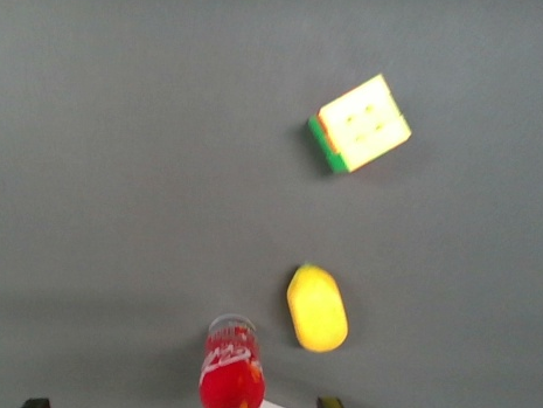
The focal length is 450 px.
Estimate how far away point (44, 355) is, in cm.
46.7
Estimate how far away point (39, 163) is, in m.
0.436
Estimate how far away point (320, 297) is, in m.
0.408
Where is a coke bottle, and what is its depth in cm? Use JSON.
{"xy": [231, 380], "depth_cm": 33.4}
